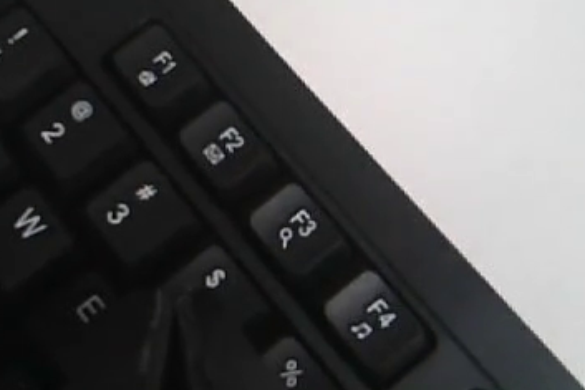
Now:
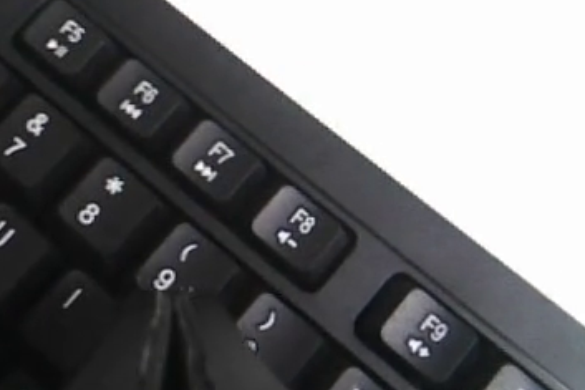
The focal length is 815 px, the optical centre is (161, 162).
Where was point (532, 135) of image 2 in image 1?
out of view
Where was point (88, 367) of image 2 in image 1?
on the gripper
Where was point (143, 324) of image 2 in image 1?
on the gripper
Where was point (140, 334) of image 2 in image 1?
on the gripper
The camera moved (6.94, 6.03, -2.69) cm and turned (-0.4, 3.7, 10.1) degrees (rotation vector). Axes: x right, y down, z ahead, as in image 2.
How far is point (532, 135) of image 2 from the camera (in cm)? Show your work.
Same point in image 1: out of view, so can't triangulate
Estimated depth ≈ 17.1 cm
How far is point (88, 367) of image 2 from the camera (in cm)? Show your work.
Same point in image 1: it moves with the camera, so can't triangulate
Estimated depth ≈ 9.1 cm
